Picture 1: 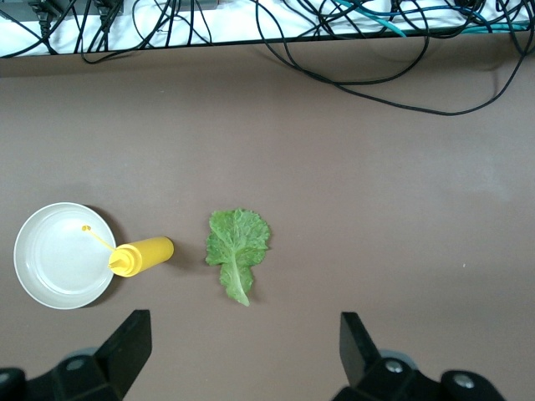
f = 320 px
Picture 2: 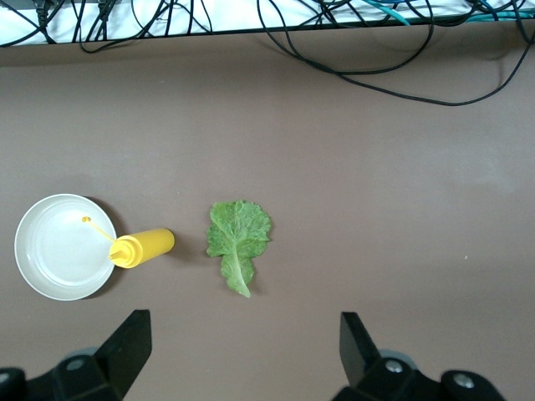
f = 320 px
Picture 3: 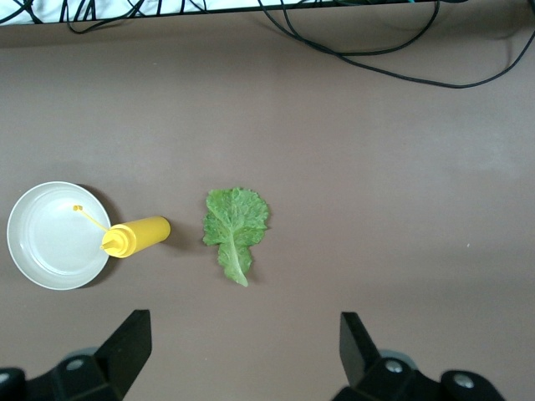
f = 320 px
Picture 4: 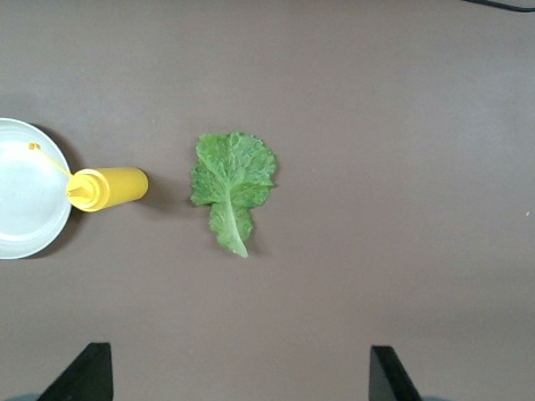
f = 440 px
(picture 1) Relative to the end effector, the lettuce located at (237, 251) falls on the left.
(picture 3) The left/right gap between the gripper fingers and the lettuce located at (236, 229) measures 43 millimeters left.
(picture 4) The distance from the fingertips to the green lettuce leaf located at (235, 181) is 442 millimeters.
